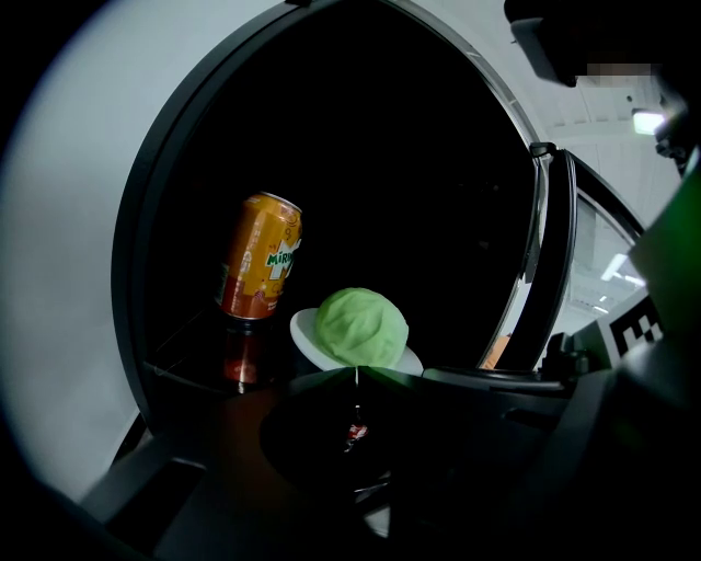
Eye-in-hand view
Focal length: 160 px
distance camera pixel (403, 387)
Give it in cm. 6.7
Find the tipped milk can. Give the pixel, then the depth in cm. Can't see any tipped milk can
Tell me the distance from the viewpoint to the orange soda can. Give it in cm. 12.1
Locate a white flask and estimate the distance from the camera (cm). White flask not found
